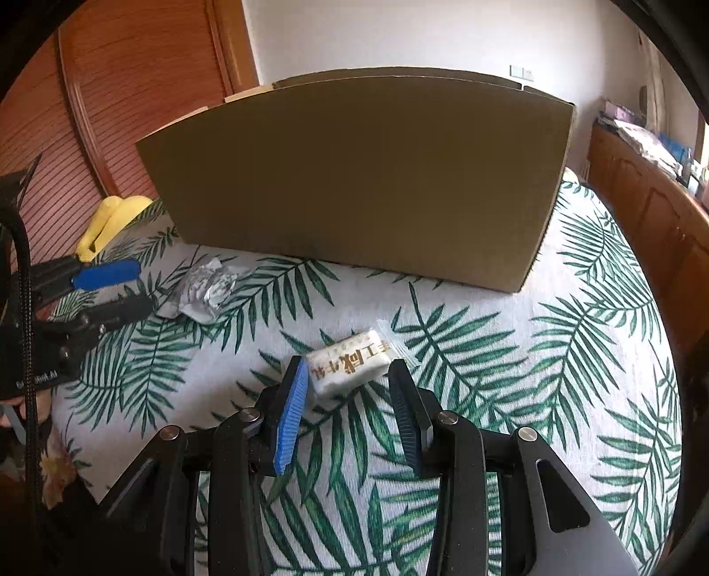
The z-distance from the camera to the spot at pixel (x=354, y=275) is 18 centimeters.
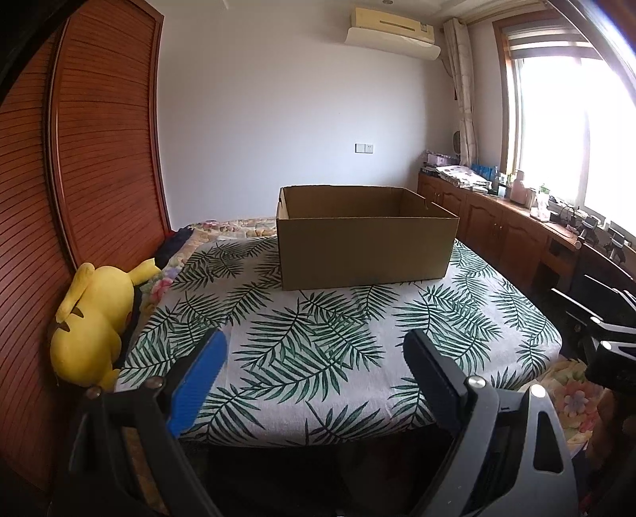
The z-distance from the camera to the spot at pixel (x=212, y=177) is 201 centimeters.
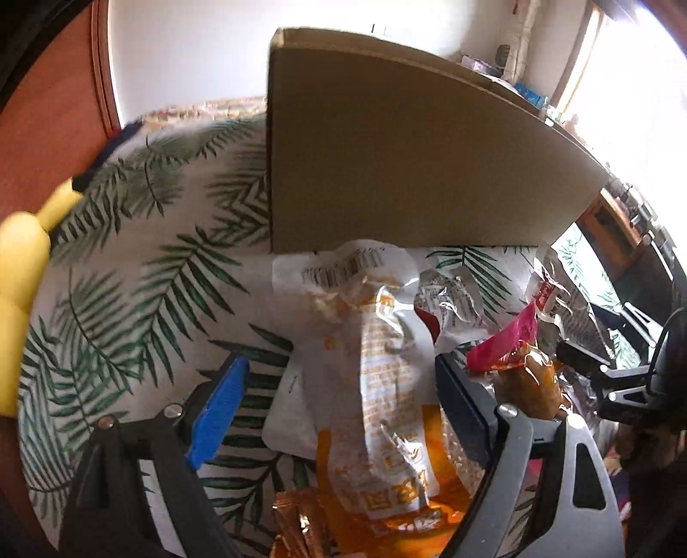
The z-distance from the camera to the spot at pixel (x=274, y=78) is 7 centimeters.
